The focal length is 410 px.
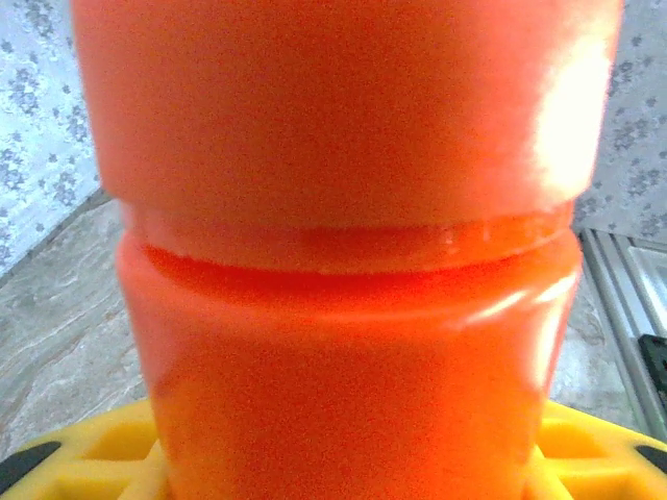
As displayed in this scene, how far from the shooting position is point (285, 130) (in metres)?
0.039

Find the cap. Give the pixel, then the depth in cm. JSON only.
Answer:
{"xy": [344, 104], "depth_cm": 3.8}

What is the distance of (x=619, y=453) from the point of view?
61mm

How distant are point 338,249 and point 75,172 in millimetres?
620

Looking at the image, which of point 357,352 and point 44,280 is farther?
point 44,280

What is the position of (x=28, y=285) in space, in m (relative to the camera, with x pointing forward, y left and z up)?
(0.455, 0.349, -0.040)

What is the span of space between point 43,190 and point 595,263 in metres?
0.762

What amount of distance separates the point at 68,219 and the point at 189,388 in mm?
601

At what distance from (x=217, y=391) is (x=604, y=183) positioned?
0.716 metres

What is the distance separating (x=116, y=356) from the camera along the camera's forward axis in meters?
0.407

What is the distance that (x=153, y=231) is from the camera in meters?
0.049

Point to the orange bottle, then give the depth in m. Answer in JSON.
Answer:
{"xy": [344, 333], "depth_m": 0.043}

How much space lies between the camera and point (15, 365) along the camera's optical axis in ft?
1.275

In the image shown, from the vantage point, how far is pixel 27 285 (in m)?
0.455

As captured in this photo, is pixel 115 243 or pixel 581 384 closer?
pixel 581 384

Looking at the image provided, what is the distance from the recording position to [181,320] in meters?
0.046

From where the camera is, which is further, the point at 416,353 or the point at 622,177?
the point at 622,177

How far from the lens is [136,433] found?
0.069m

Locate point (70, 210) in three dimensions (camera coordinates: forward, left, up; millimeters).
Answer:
(549, 364, 54)
